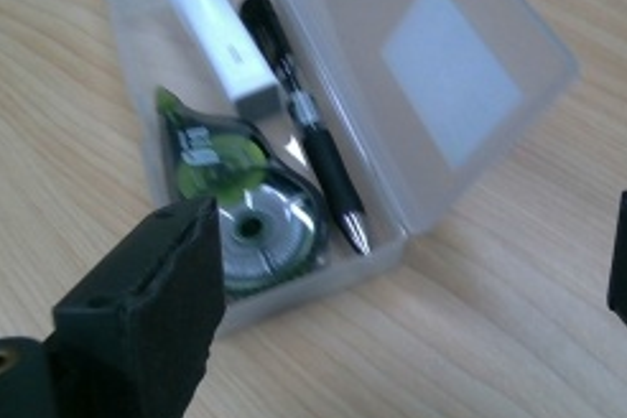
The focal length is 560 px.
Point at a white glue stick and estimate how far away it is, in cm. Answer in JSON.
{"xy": [212, 24], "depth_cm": 22.6}
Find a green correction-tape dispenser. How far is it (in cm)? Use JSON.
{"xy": [220, 161], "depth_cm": 19.3}
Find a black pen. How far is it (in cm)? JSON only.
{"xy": [258, 11], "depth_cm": 24.5}
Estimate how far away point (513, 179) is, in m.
0.207
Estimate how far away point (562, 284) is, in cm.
18.5
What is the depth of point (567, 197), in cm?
20.2
